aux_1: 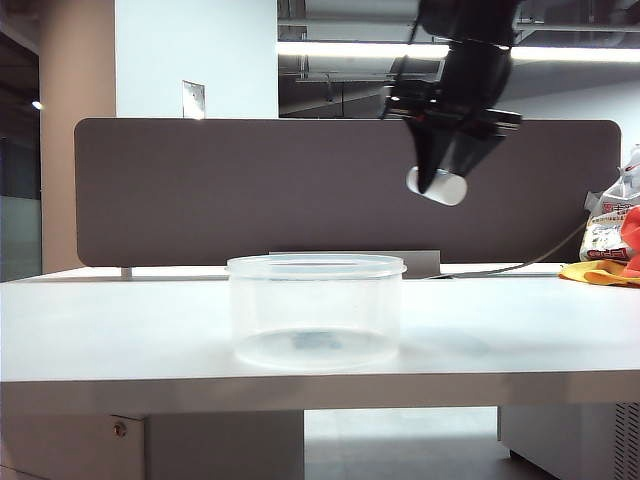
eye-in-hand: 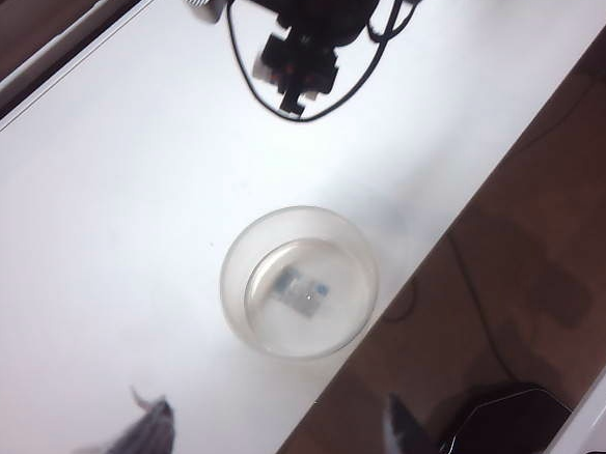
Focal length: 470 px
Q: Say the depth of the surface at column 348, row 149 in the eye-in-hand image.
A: 23.1 in
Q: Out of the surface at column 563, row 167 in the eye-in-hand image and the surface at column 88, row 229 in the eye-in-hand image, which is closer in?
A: the surface at column 88, row 229 in the eye-in-hand image
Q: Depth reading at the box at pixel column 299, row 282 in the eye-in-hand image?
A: 20.8 in
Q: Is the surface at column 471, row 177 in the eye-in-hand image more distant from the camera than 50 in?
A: no
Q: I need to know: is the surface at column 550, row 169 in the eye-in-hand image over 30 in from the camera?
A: yes
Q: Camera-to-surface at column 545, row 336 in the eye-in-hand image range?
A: 45.7 in
